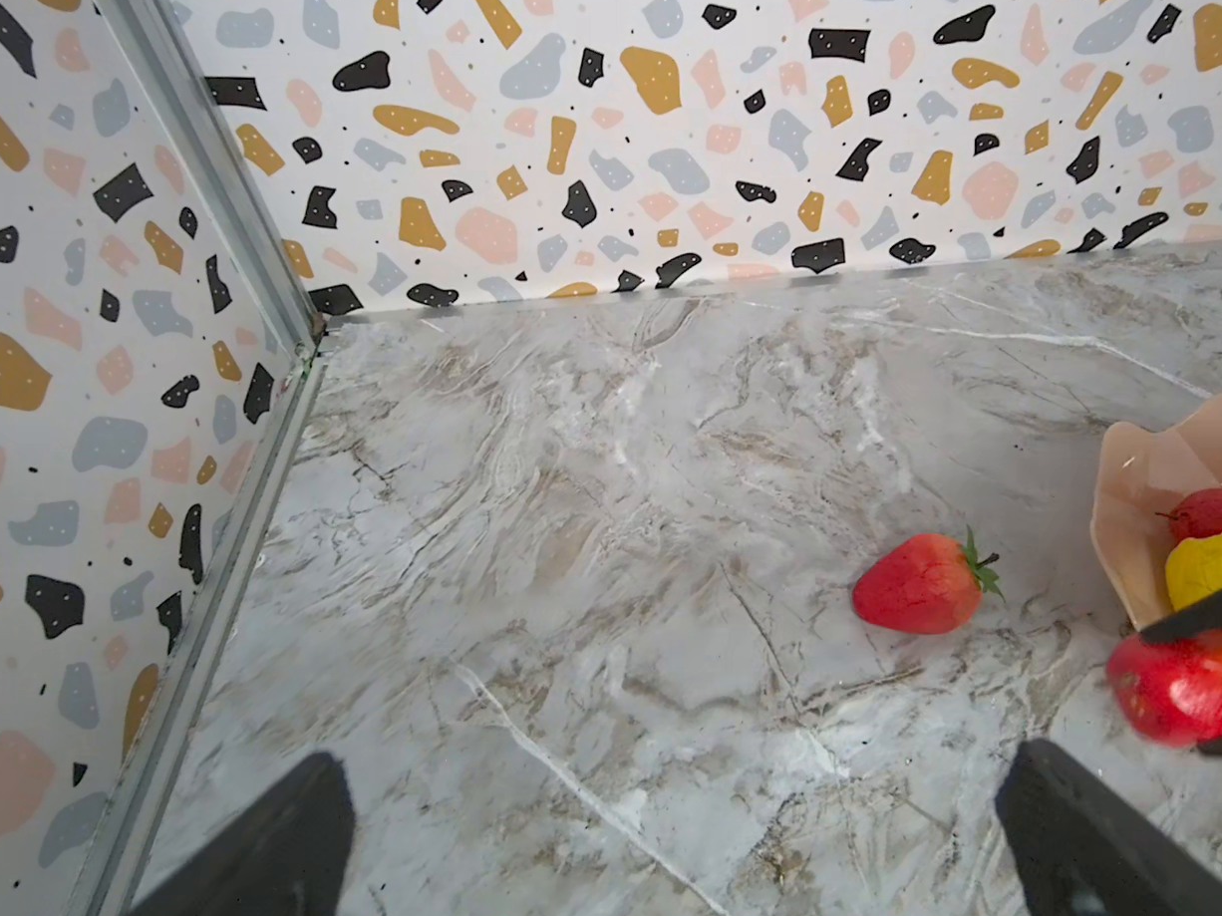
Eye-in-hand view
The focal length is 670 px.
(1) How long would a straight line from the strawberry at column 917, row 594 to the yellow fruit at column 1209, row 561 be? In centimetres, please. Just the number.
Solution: 16.5
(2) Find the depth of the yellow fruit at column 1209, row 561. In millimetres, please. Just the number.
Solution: 384
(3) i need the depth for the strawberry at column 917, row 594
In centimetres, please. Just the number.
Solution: 39.8
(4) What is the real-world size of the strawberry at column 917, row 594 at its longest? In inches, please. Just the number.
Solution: 3.3
